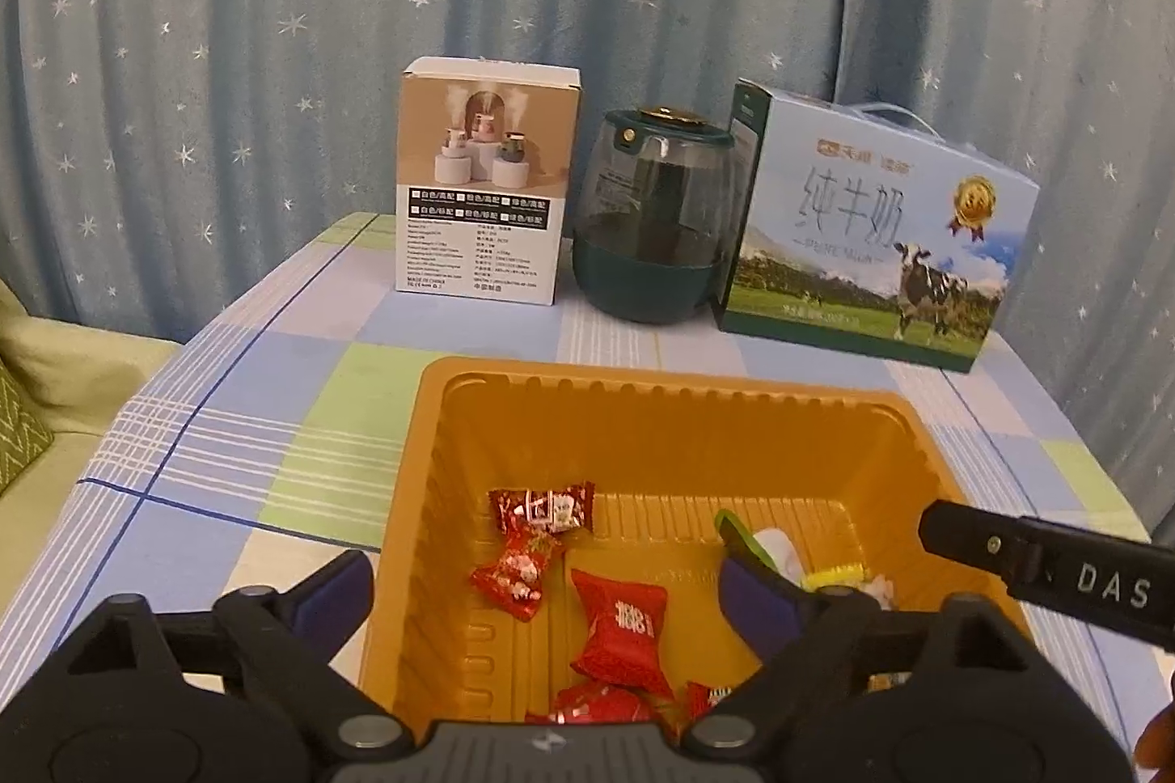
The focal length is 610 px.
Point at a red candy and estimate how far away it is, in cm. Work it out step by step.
Position in the image: (511, 584)
Opposite edges: (495, 604), (545, 533)
Size in pixels = √((545 - 495)² + (604 - 533)²) = 87 px
True size ≈ 4.1 cm
Distance = focal length × true size / size in pixels = 610 × 4.1 / 87 = 28.7 cm
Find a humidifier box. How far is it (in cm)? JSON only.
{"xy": [483, 131], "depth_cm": 41.6}
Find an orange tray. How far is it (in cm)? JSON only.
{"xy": [843, 471], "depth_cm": 32.5}
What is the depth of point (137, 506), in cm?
28.2
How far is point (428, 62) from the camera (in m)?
0.423
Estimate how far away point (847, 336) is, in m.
0.487
